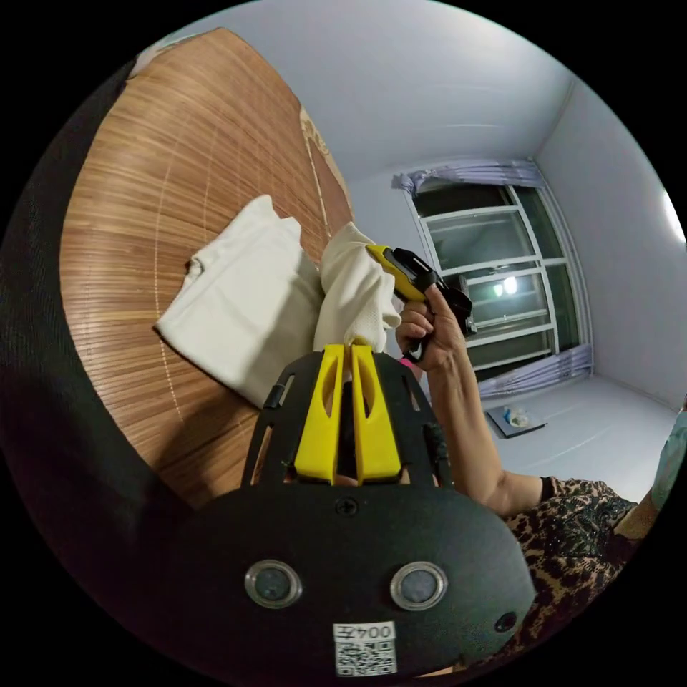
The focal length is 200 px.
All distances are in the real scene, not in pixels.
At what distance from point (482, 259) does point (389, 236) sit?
1.21 meters

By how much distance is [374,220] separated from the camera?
87.55 inches

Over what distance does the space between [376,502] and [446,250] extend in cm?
275.3

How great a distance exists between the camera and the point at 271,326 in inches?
11.20

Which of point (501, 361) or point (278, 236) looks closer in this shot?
point (278, 236)

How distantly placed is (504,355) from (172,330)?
2.92 metres

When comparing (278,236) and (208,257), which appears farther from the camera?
(278,236)

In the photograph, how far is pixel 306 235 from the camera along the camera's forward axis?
51.6 centimetres

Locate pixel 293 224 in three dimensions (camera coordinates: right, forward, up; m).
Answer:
(-0.118, 0.383, 0.274)

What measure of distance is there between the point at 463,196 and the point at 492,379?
2.40m

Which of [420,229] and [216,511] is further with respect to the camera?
[420,229]

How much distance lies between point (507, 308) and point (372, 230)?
1.96 m

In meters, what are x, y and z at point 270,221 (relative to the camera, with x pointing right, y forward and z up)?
(-0.139, 0.311, 0.235)

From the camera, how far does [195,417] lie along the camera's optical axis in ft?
0.55

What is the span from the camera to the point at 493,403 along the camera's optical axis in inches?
80.81

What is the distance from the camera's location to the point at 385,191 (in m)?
2.12

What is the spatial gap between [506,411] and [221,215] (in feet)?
8.91

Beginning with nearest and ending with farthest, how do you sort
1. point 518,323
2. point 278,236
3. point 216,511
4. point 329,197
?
1. point 216,511
2. point 278,236
3. point 329,197
4. point 518,323

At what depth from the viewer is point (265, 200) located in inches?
11.50

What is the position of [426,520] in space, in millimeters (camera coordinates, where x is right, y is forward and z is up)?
(22, 42, -47)

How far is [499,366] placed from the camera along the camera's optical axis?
2149 millimetres

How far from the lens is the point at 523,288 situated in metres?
1.93

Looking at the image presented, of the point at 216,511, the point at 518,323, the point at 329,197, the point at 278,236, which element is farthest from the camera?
the point at 518,323
